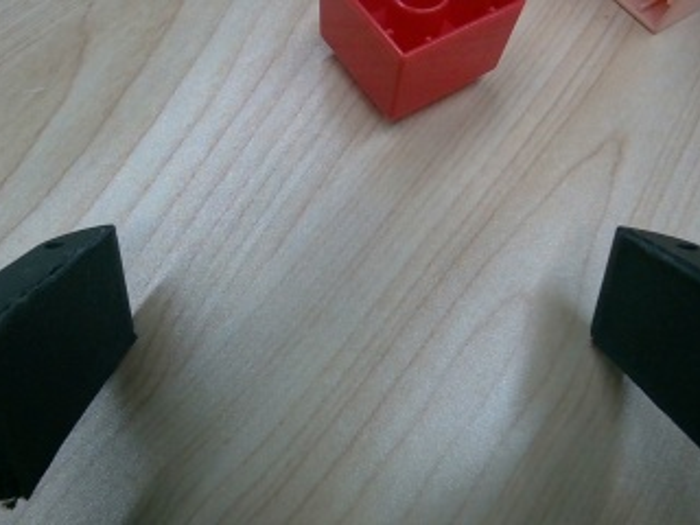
From the viewpoint of this photo, the red brick near (416, 44) is 100mm away.
Between the spot at pixel (42, 456) and the spot at pixel (576, 432), the one more in the foreground is the spot at pixel (42, 456).
In this image, the depth of the spot at pixel (243, 270) is roughly 99mm.
In camera coordinates, the spot at pixel (119, 412) has a depth of 87mm.
The camera is separated from the spot at pixel (125, 482) by 83mm.
The estimated depth of the spot at pixel (526, 475) from the camera is 88mm.
